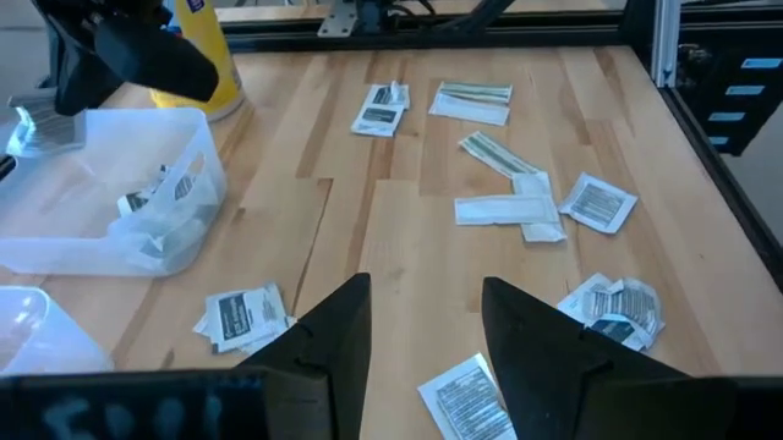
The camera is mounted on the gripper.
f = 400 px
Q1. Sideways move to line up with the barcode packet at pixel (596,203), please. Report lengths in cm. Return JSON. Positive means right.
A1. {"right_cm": 17.0}

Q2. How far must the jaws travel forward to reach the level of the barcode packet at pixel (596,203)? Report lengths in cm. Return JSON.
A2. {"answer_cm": 24.4}

